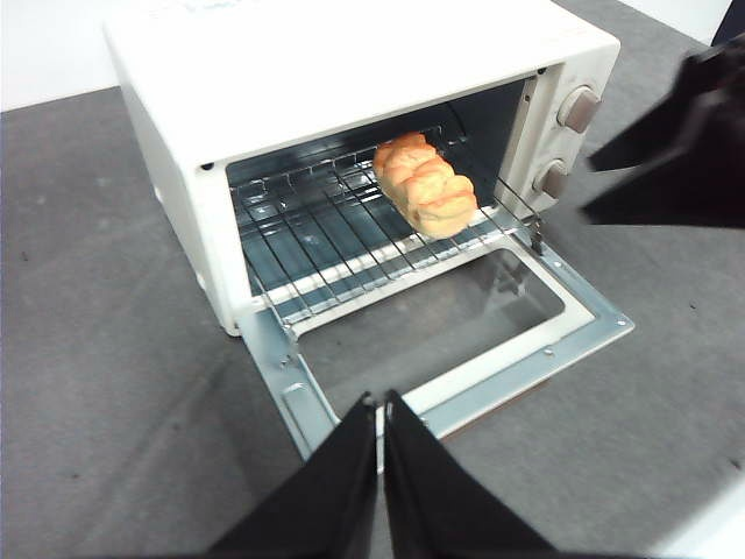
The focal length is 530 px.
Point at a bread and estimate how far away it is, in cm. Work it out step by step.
Pixel: (425, 184)
Edge pixels: (398, 211), (447, 162)
Size in pixels = √((447 − 398)² + (211 − 162)²) = 69 px
Real size ≈ 5.8 cm
Distance from the camera = focal length × real size ÷ size in pixels = 530 × 5.8 ÷ 69 = 44.6 cm
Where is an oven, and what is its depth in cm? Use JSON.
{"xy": [348, 70], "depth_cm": 36.6}
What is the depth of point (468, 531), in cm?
6.9
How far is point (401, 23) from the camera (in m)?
0.42
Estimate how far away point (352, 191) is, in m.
0.56
